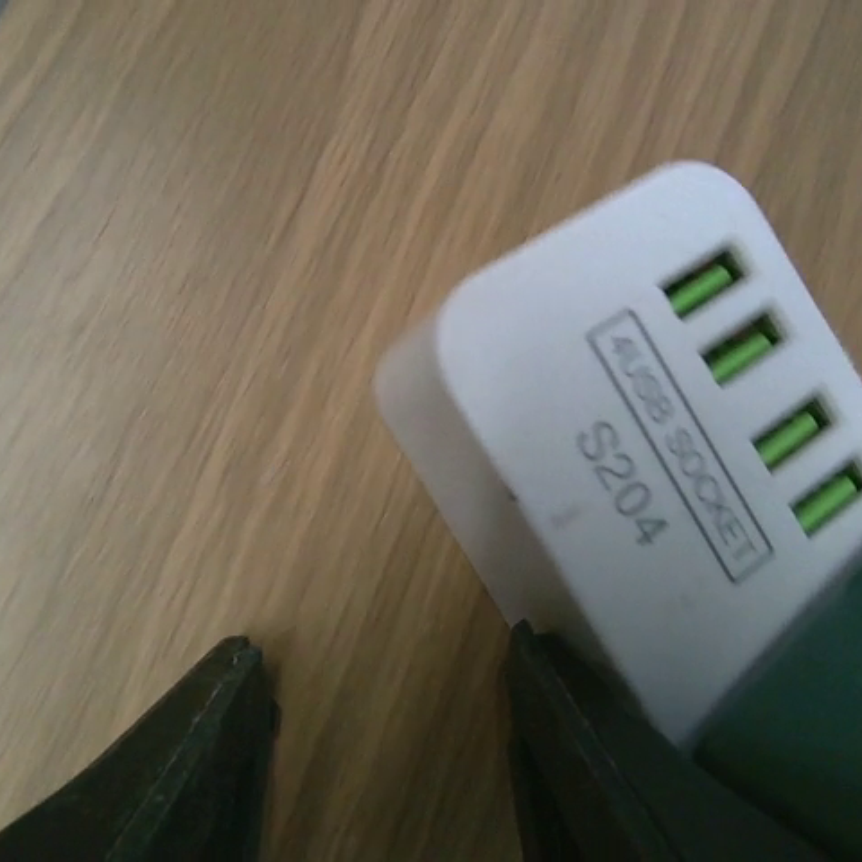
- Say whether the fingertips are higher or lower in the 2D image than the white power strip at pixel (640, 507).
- lower
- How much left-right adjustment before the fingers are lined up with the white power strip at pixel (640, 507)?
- 29 millimeters right
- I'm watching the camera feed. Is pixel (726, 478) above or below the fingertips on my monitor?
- above
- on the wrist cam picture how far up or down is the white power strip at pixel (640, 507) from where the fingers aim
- 29 millimeters up
